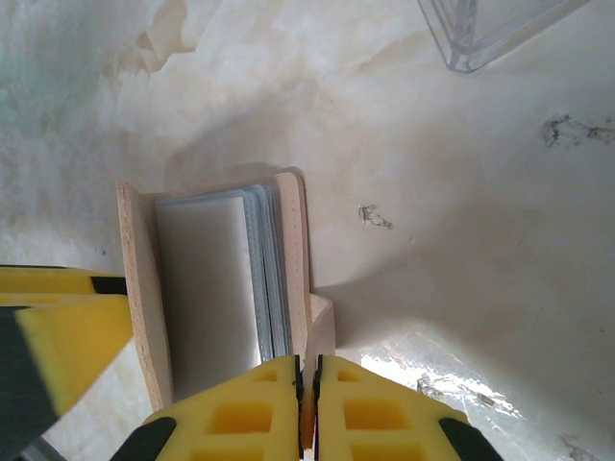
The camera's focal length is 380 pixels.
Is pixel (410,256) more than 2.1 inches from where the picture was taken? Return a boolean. True
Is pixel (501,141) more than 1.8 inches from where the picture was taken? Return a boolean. True
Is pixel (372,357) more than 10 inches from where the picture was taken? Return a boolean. False
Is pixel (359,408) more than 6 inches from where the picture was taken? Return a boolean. False
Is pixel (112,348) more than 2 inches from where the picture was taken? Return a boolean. True
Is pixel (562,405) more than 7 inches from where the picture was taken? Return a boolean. False
